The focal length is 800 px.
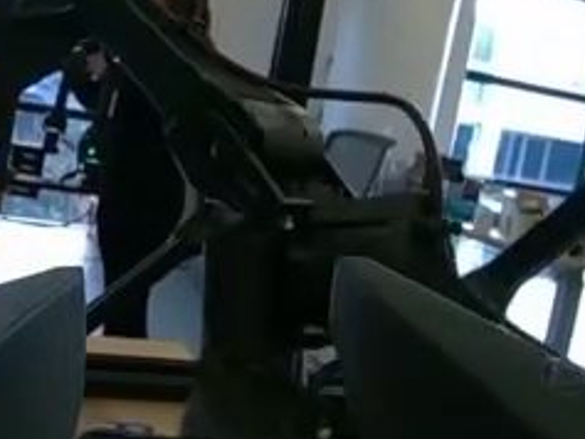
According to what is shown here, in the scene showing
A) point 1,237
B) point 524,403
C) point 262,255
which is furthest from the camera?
point 1,237

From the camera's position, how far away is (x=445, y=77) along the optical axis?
15.560 feet

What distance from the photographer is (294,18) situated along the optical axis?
0.804 metres

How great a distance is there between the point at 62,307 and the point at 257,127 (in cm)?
34.2

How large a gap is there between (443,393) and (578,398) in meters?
0.011

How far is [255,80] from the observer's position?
0.503m

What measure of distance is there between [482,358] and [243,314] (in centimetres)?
35.3

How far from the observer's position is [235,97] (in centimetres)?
45.1

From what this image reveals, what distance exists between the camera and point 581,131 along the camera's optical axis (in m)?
5.936

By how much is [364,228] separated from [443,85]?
14.637ft

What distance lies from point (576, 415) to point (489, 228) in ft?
13.423

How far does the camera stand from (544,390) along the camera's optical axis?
74 mm

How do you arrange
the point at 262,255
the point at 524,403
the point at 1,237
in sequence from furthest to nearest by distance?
the point at 1,237
the point at 262,255
the point at 524,403

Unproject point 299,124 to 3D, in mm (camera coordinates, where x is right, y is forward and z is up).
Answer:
(2, 455, 54)

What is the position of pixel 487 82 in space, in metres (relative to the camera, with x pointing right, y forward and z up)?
(1.264, 5.626, 0.927)

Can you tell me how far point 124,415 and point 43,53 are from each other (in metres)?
0.364

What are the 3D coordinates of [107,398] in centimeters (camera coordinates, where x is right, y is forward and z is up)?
(-18.5, 78.9, -17.8)

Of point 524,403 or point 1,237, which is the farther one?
point 1,237

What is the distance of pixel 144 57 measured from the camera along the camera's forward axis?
19.27 inches

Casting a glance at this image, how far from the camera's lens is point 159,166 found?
83.79 inches

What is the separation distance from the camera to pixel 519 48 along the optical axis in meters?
5.691
